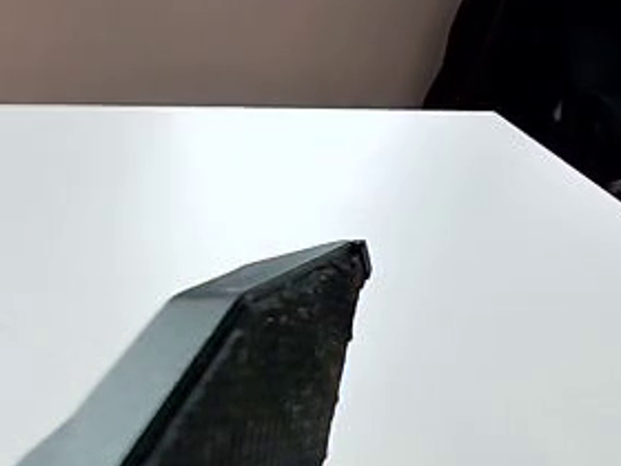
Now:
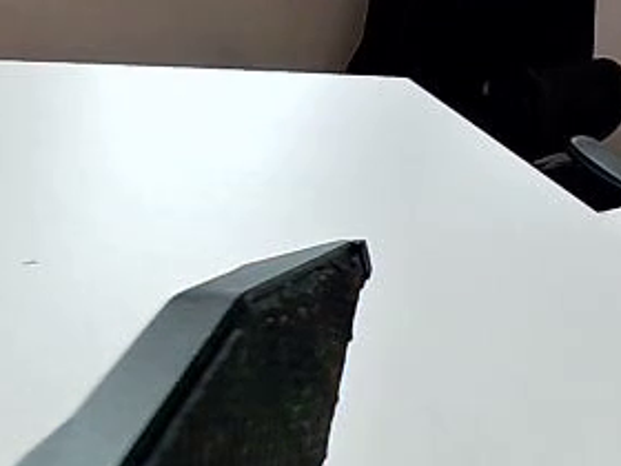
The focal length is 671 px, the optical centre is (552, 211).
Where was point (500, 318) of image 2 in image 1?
[596, 358]
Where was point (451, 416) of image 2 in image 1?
[557, 459]
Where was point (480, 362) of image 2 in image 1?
[580, 404]
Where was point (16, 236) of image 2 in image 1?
[161, 276]
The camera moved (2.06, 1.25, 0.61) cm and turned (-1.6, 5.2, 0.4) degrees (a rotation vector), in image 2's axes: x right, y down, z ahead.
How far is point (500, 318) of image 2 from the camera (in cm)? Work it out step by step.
In image 1: (596, 358)
Lens distortion: small
With the camera's turn undone = (596, 358) rotated by (1.6, -5.2, -0.4) degrees = (536, 338)
Parallax in x = 536 - 500 = 36 px
Pixels from centre = 536 - 552 = -16 px
Depth = (focal length * move right - pixels from centre * move ahead) / parallax = (671 * 2.06 - (-16) * 0.61) / 36 = (1382.26 - (-9.76)) / 36 = 1392.02 / 36 = 38.7 cm
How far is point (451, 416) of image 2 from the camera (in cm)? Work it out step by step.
In image 1: (557, 459)
Lens distortion: small
With the camera's turn undone = (557, 459) rotated by (1.6, -5.2, -0.4) degrees = (498, 439)
Parallax in x = 498 - 451 = 47 px
Pixels from centre = 498 - 552 = -54 px
Depth = (focal length * move right - pixels from centre * move ahead) / parallax = (671 * 2.06 - (-54) * 0.61) / 47 = (1382.26 - (-32.94)) / 47 = 1415.2 / 47 = 30.1 cm
